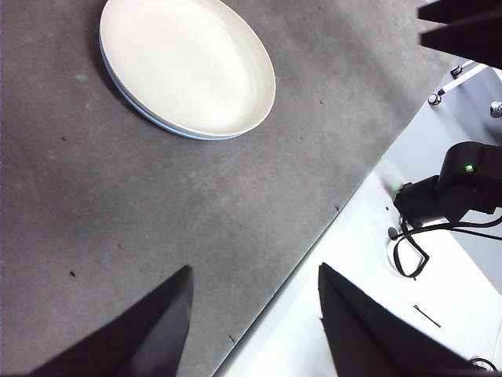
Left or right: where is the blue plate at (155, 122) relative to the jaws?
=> left
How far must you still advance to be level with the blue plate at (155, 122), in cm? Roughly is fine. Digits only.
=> 26
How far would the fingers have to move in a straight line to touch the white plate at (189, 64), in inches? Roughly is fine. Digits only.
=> 14
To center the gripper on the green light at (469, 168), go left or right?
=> right
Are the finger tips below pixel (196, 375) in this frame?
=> no
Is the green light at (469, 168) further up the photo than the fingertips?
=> yes
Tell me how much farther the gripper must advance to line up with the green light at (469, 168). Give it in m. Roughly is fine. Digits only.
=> 0.32
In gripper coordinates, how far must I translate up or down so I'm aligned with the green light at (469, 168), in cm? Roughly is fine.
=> 6 down
